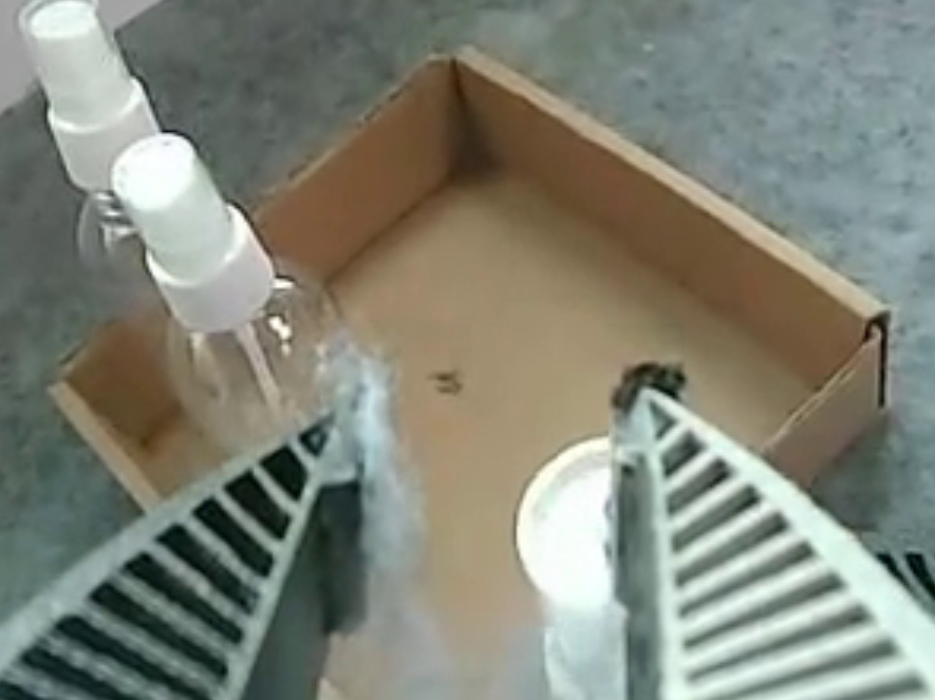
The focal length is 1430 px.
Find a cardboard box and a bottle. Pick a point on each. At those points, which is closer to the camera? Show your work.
Cardboard box: at (502, 245), depth ~ 41.5 cm
Bottle: at (99, 112), depth ~ 30.6 cm
Depths: 30.6 < 41.5
Closer to the camera: bottle
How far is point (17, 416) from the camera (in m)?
0.43
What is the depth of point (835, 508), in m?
0.34
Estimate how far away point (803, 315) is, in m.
0.34
